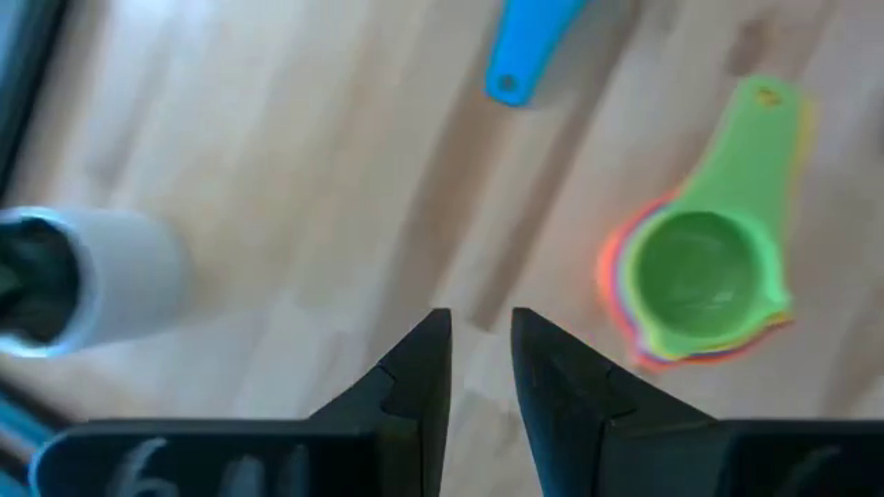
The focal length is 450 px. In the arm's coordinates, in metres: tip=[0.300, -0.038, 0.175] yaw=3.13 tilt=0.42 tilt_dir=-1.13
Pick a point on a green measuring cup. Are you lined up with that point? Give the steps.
Green measuring cup: at (707, 296)
Where the gripper would land: (517, 289)
Offset right in the image ≈ 0.098 m
Offset up in the image ≈ -0.001 m
Image right, in the arm's axes = (cos(yaw), sin(yaw)) = (cos(3.13), sin(3.13)) = (-1.000, 0.012)
Image up, in the arm's axes = (-sin(yaw), cos(yaw)) = (-0.012, -1.000)
Move = offset right × image right + offset up × image up = 0.098 × (-1.000, 0.012) + (-0.001) × (-0.012, -1.000) = (-0.098, 0.002) m
Target = tip + move = (0.300, -0.038) + (-0.098, 0.002) = (0.202, -0.036) m
Distance to move = √((-0.098)² + 0.002²) = 0.098 m
Lined up (within 0.02 m)? 0.098 ≥ 0.02, so no
